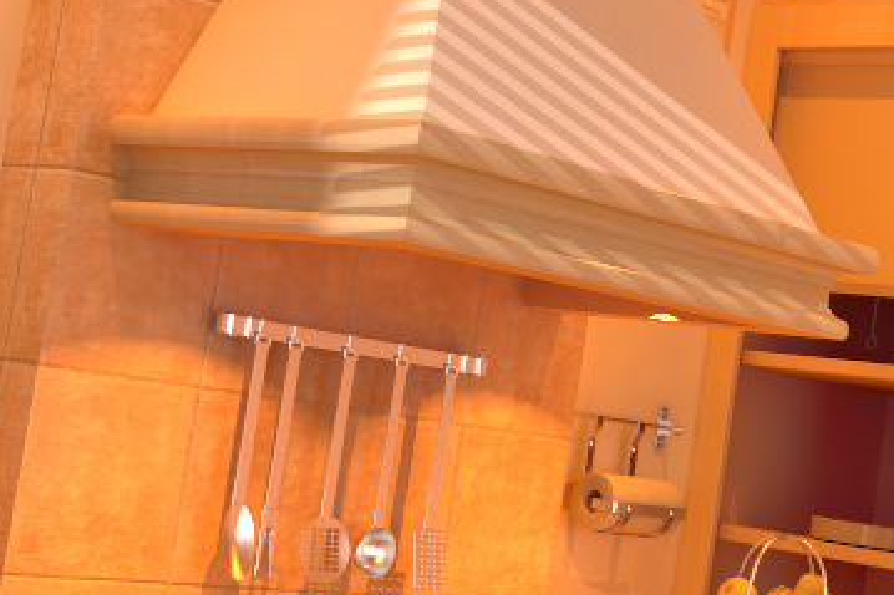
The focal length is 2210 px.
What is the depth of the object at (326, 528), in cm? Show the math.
Endpoints: (344, 347), (337, 580)
Actual size ≈ 31.9 cm
Apparent size = sqrt((344 - 337)^2 + (580 - 347)^2) = 233 px
Distance = focal length * actual size / apparent size = 2210 * 31.9 / 233 = 302.6 cm
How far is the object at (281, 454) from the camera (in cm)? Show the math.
Endpoints: (294, 332), (261, 574)
Actual size ≈ 32.6 cm
Apparent size = sqrt((294 - 261)^2 + (574 - 332)^2) = 244 px
Distance = focal length * actual size / apparent size = 2210 * 32.6 / 244 = 295.3 cm
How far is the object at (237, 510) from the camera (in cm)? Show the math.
Endpoints: (256, 338), (240, 582)
Actual size ≈ 32.0 cm
Apparent size = sqrt((256 - 240)^2 + (582 - 338)^2) = 245 px
Distance = focal length * actual size / apparent size = 2210 * 32.0 / 245 = 288.7 cm
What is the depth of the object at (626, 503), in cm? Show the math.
Endpoints: (567, 498), (684, 511)
Actual size ≈ 19.6 cm
Apparent size = sqrt((684 - 567)^2 + (511 - 498)^2) = 118 px
Distance = focal length * actual size / apparent size = 2210 * 19.6 / 118 = 367.1 cm
